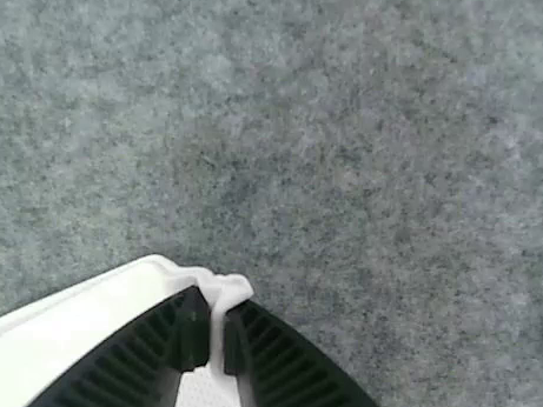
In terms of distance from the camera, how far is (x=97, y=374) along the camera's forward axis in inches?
3.80

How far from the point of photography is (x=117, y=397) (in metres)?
0.094

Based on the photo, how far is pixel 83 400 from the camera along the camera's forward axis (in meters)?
0.091

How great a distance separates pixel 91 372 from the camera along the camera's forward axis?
97 millimetres

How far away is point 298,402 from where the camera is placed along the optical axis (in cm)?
9.6
